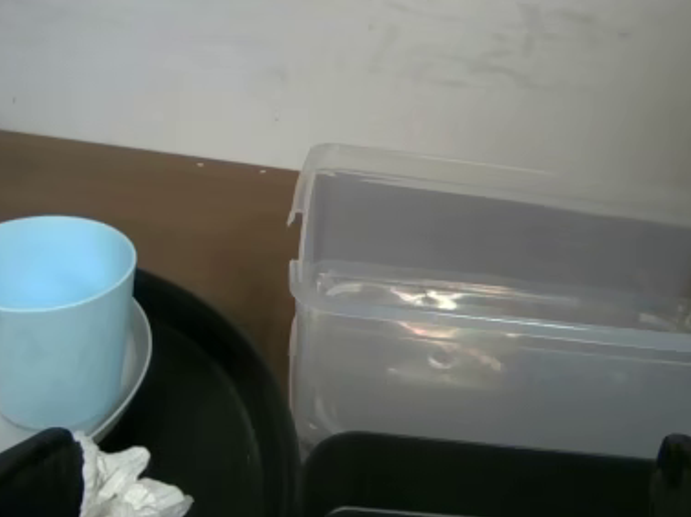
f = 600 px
Q: Left of the end effector or right of it, where's the blue cup seen at <44, 270>?
A: left
Q: What is the remaining forward travel for the fingers to reach the blue cup seen at <44, 270> in mm? Number only.
A: 193
